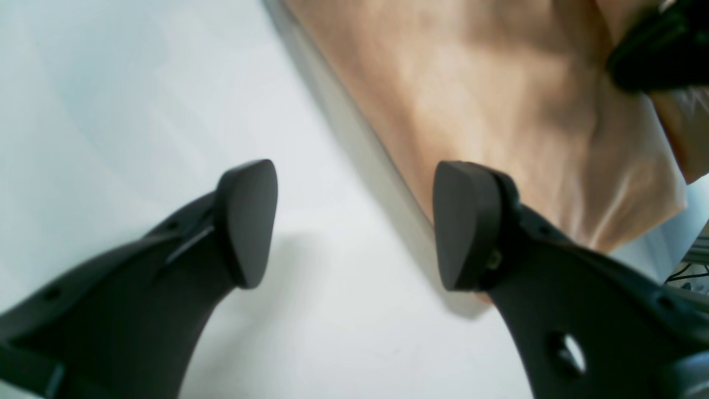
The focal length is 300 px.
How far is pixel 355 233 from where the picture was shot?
15.9 centimetres

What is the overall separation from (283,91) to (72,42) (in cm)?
10.0

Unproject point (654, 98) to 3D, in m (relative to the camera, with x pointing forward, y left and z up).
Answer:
(0.170, -0.169, 0.060)

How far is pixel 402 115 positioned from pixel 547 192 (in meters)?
0.092

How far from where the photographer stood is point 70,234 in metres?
0.141

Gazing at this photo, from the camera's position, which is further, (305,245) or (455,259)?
(305,245)

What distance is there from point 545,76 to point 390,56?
95 mm

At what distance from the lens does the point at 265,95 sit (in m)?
0.153

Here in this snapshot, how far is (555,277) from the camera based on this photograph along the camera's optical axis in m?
0.065

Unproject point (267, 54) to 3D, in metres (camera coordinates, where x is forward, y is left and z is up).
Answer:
(0.153, 0.047, 0.076)

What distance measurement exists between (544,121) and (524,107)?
15 mm

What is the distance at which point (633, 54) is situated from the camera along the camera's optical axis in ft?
0.509

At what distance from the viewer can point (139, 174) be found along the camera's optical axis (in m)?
0.144

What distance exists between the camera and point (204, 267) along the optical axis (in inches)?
2.94

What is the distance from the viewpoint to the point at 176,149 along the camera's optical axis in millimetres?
147

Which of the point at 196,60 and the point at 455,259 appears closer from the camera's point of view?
the point at 455,259

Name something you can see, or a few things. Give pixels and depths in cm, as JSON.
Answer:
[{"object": "T-shirt", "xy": [499, 111], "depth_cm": 15.7}, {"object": "bare white table", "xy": [138, 111], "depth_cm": 14.4}]
